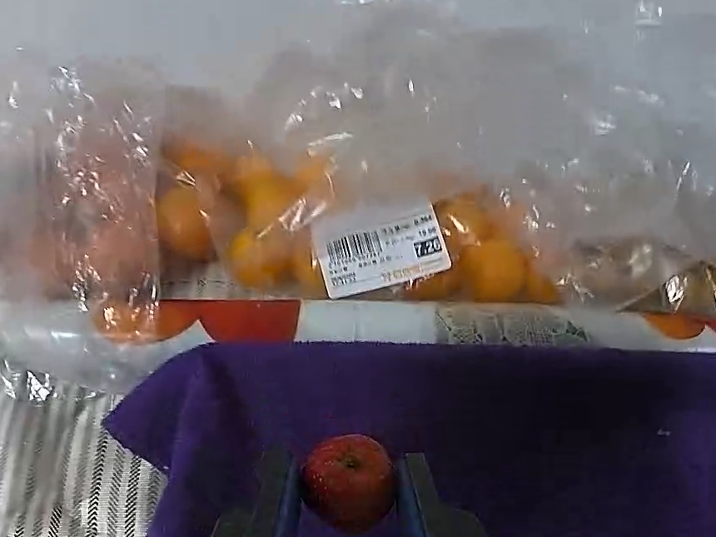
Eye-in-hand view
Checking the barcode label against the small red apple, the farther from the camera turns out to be the barcode label.
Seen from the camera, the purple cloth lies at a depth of twenty centimetres.
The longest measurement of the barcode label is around six centimetres.
